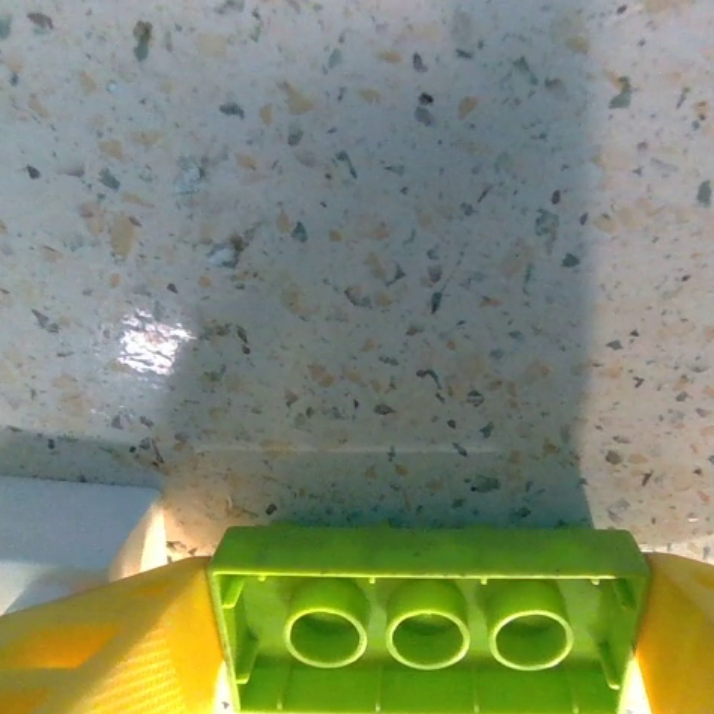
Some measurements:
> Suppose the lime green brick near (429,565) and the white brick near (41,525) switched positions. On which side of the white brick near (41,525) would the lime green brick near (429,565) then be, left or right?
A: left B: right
A
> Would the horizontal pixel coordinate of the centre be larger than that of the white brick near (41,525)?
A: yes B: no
A
